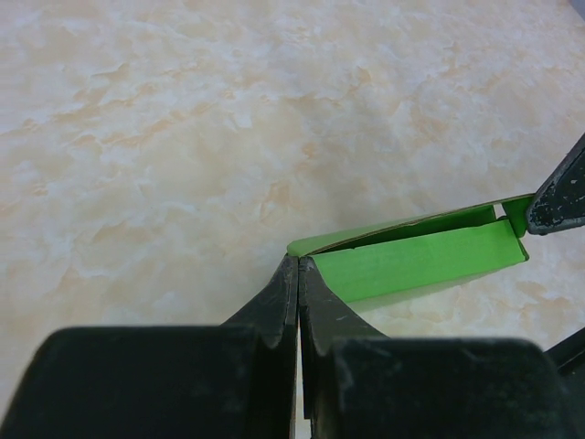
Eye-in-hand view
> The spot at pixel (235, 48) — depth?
30.9 cm
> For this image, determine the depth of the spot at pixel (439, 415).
2.9 cm
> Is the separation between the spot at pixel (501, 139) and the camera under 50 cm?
yes
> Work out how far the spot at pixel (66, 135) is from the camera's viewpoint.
23.6 cm
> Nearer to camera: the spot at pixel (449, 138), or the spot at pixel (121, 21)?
the spot at pixel (121, 21)
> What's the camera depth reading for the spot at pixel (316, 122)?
29.9 cm
